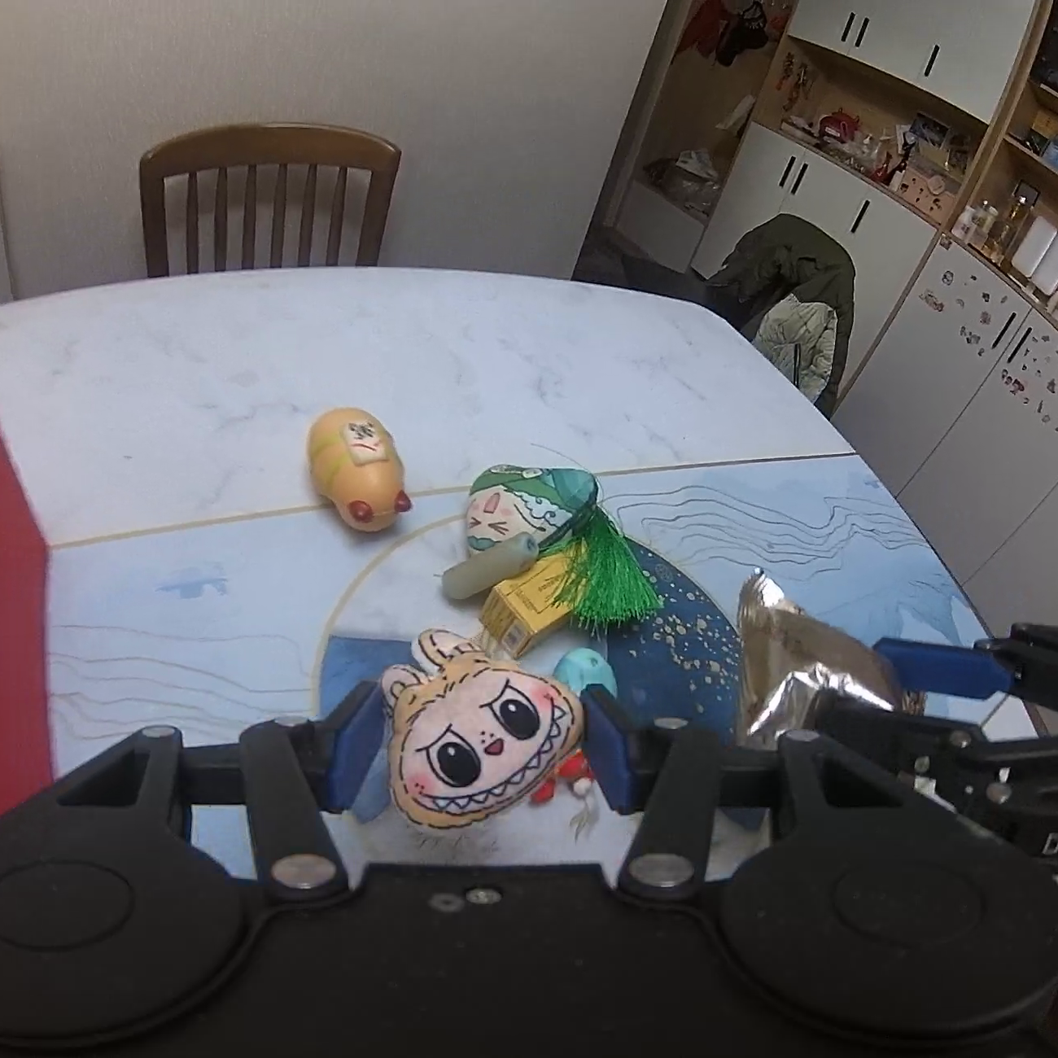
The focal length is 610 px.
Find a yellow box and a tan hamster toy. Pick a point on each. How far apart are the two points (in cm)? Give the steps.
Yellow box: pixel (522, 608), depth ≈ 27.9 cm
Tan hamster toy: pixel (356, 468), depth ≈ 29.7 cm
Offset across the image ≈ 10.6 cm
Depth offset = 29.7 − 27.9 = 1.8 cm
Distance = √(offset across the image² + depth offset²) = √(10.6² + 1.8²) = 10.8 cm
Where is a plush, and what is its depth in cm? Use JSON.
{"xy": [478, 729], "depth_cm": 13.2}
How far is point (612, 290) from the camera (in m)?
0.617
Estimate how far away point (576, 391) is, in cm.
46.4
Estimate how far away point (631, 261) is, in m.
1.540
